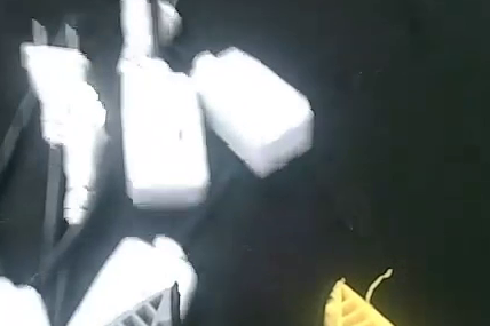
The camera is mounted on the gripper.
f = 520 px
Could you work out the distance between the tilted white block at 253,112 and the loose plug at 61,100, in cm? approx. 7.8 cm
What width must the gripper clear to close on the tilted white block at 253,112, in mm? approx. 37 mm
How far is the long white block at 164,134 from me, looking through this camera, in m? approx. 0.207 m
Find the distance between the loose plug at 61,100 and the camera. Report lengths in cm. approx. 21.3 cm
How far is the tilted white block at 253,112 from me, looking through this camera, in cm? approx. 21.3 cm
